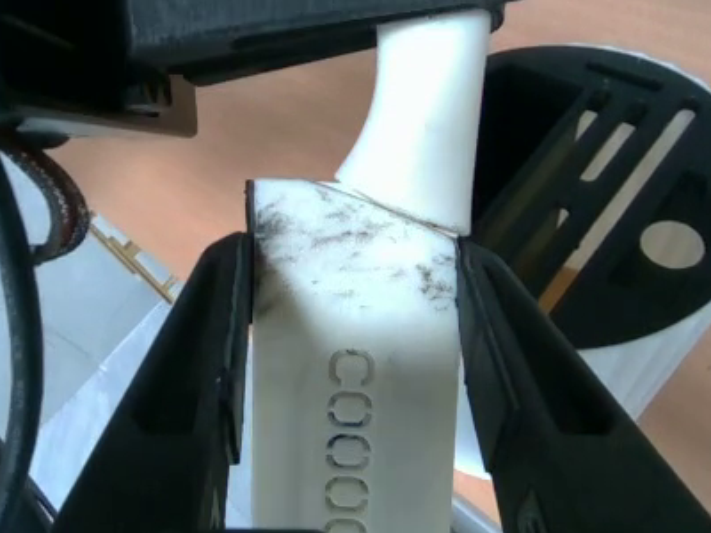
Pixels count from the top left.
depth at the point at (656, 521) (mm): 71
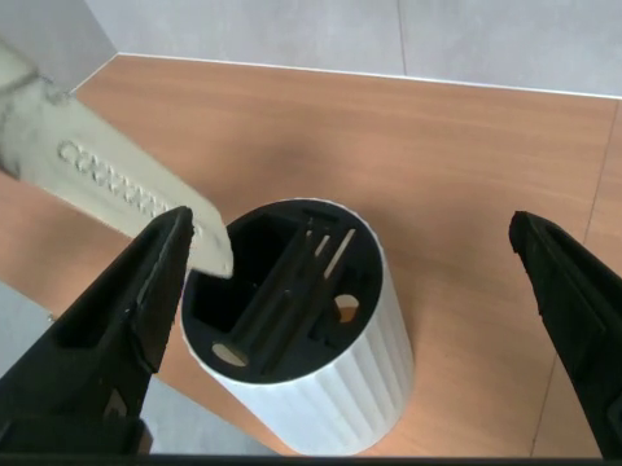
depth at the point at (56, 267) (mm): 668
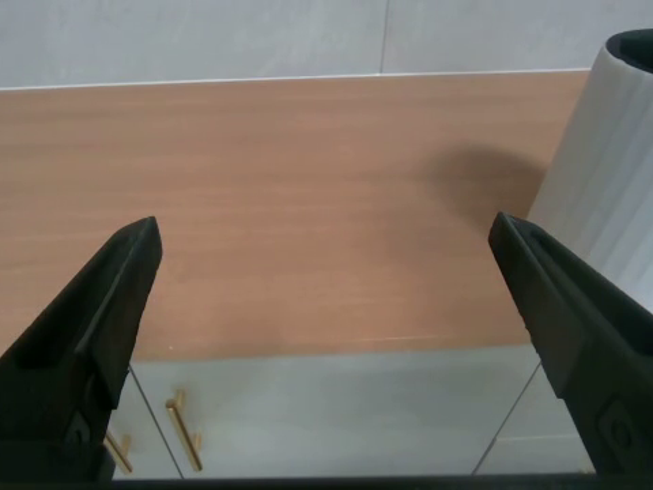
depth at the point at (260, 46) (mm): 777
